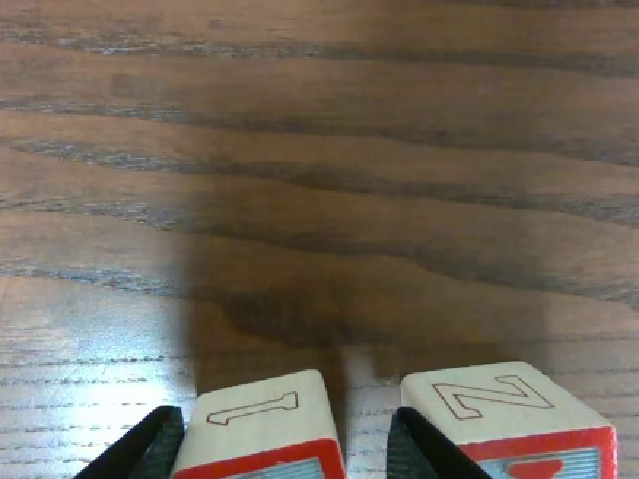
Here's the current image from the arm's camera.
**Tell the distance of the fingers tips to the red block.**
around 0.3 in

